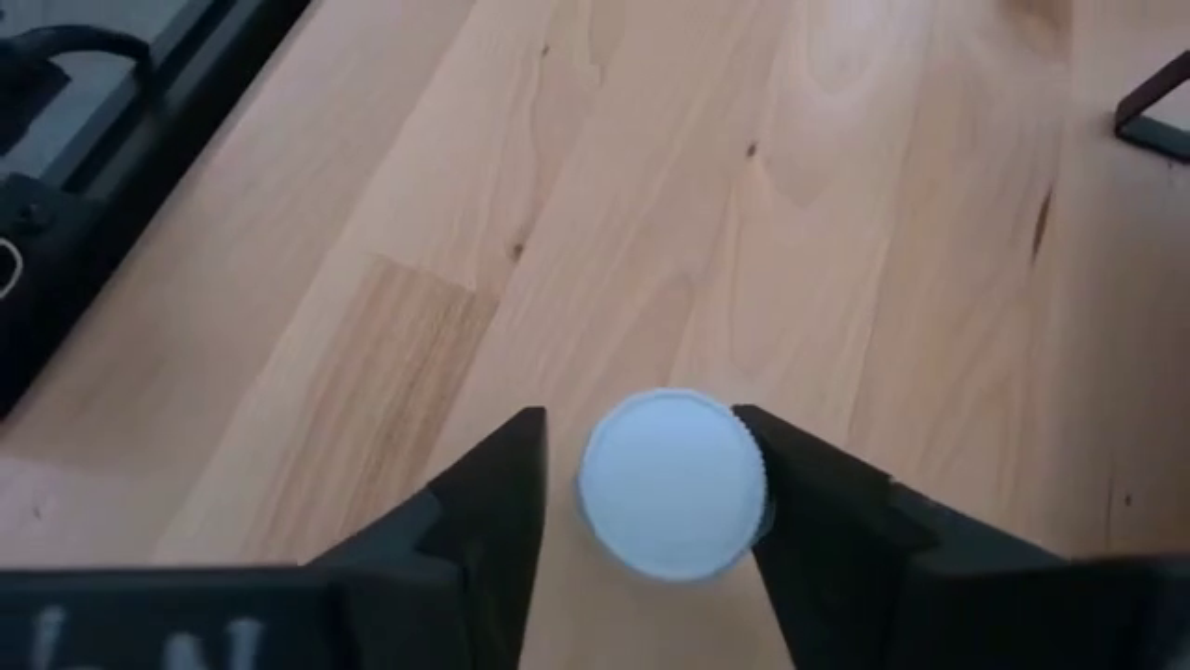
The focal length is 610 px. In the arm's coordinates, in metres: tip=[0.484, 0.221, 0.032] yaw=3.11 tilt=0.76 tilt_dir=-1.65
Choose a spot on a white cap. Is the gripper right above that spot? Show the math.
White cap: at (672, 471)
Where the gripper would land: (647, 440)
Gap right in the picture ≈ 0.000 m
Gap up in the picture ≈ -0.010 m
Picture right, in the arm's axes = (cos(yaw), sin(yaw)) = (cos(3.11), sin(3.11)) = (-1.000, 0.032)
Picture up, in the arm's axes = (-sin(yaw), cos(yaw)) = (-0.032, -1.000)
Move = gap right × picture right + gap up × picture up = 0.000 × (-1.000, 0.032) + (-0.010) × (-0.032, -1.000) = (0.000, 0.010) m
Goal = tip + move = (0.484, 0.221) + (0.000, 0.010) = (0.484, 0.231) m
Length of the move = √(0.000² + 0.010²) = 0.010 m
Lined up (within 0.02 m)? 0.010 < 0.02, so yes
